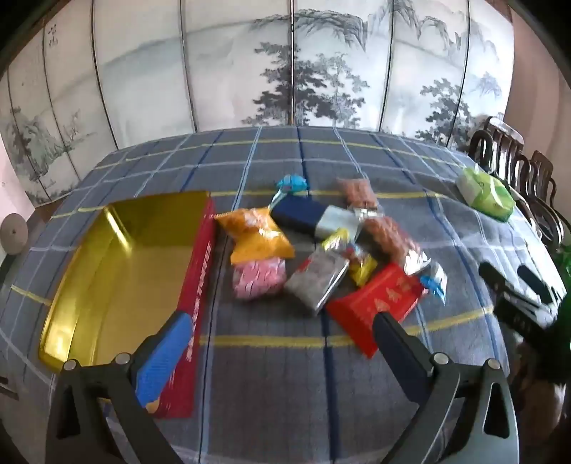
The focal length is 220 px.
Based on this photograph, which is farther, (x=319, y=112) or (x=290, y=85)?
(x=319, y=112)

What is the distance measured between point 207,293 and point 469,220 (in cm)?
44.2

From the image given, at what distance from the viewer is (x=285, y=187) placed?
331 millimetres

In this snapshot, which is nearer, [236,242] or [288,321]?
[288,321]

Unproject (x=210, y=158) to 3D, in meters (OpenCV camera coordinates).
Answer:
(-0.159, -0.194, 0.442)

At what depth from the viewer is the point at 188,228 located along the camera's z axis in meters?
0.274

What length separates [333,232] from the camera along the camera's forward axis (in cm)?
25.9

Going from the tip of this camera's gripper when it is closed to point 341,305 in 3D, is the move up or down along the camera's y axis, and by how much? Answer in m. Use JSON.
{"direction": "down", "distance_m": 0.022}

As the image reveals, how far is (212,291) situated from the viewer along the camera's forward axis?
0.228 metres

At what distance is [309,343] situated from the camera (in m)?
0.190

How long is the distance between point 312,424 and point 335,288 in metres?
0.143

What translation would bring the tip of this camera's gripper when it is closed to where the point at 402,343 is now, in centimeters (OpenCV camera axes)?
(5.0, 0.5, -5.7)

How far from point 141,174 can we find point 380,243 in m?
0.512

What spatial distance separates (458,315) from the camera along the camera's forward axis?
0.194 m

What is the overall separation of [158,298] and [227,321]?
0.091m

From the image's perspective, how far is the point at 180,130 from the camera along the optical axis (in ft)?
3.120

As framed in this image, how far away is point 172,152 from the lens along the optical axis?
0.487 metres

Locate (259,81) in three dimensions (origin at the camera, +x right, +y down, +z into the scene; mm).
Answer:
(-102, -744, 784)

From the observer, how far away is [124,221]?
0.257 m

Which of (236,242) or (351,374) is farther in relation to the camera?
(236,242)

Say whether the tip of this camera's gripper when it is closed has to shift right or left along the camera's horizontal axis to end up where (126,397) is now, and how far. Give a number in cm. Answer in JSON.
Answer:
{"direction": "left", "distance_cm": 4.8}

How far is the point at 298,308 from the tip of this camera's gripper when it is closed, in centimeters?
9.1

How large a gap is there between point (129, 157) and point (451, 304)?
82.3cm

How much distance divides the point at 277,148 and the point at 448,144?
1.252 m

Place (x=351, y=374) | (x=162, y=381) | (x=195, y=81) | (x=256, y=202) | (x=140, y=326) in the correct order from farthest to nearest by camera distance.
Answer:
(x=195, y=81) → (x=256, y=202) → (x=140, y=326) → (x=351, y=374) → (x=162, y=381)

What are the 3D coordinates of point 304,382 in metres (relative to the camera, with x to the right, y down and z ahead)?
(0.020, 0.119, 0.165)

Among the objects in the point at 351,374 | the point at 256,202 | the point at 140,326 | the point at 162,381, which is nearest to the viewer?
the point at 162,381
